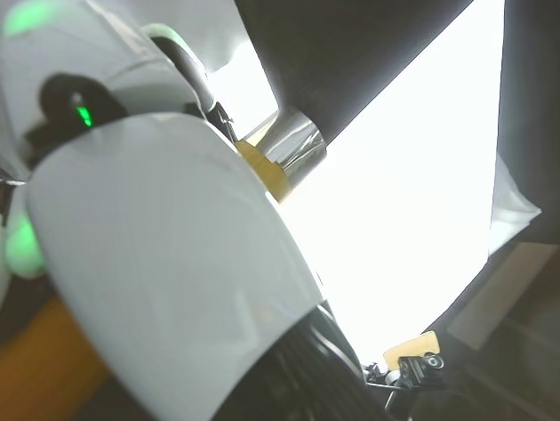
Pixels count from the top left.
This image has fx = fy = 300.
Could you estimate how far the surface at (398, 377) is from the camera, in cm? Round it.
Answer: about 30 cm
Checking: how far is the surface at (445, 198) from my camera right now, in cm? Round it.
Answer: about 49 cm
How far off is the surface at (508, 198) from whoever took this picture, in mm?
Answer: about 590 mm
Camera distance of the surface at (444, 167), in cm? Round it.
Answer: about 46 cm
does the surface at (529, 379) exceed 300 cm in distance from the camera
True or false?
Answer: false
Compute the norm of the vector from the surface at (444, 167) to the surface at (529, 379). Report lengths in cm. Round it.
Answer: about 214 cm
